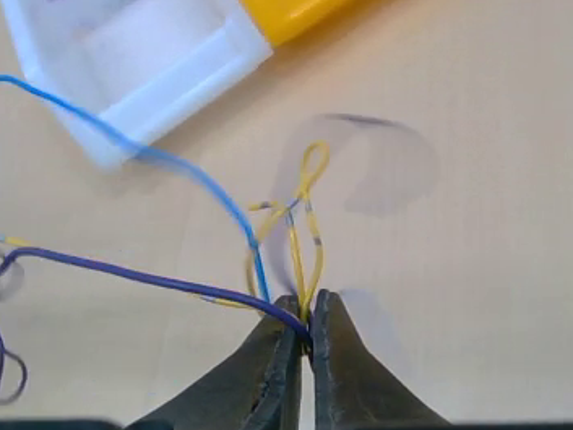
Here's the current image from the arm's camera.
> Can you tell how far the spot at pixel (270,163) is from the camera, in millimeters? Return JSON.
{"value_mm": 366}
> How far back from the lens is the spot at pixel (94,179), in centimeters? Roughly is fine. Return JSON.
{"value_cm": 42}
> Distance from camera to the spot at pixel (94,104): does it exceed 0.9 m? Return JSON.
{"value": false}
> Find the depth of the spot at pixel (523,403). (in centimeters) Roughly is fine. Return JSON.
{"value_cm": 25}
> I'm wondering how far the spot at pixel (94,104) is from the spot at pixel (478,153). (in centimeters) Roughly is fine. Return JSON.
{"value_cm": 24}
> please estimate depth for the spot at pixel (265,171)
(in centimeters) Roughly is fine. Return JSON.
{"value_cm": 36}
